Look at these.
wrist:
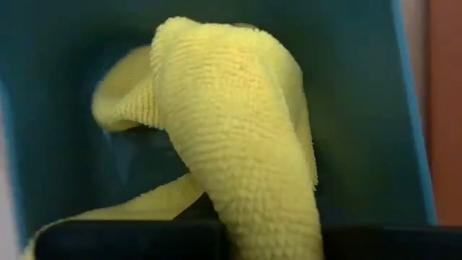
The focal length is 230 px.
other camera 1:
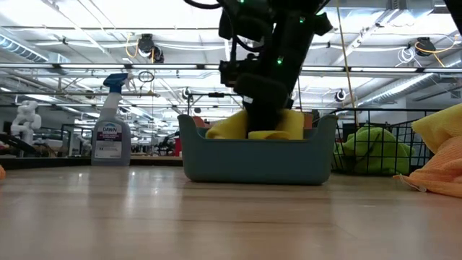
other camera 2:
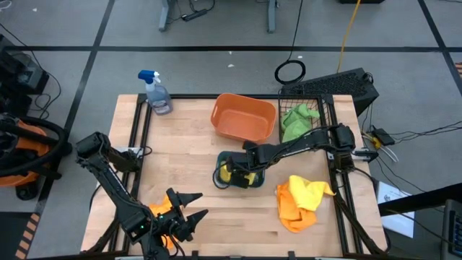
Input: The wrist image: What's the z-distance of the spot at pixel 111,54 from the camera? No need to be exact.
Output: around 5 inches
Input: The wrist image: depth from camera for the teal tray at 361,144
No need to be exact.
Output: around 4 inches
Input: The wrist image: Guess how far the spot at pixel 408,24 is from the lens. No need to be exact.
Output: around 6 inches
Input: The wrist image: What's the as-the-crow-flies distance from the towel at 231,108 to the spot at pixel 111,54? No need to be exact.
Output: around 4 inches
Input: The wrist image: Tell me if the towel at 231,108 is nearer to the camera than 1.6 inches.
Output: no
